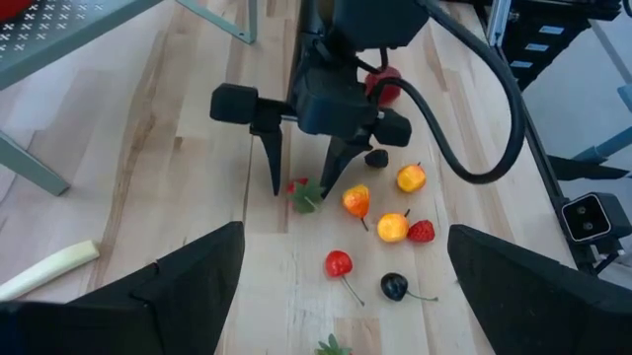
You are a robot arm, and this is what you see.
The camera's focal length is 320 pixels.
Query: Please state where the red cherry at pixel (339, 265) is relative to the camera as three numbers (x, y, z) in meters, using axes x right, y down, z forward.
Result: (0.019, 0.079, 0.297)
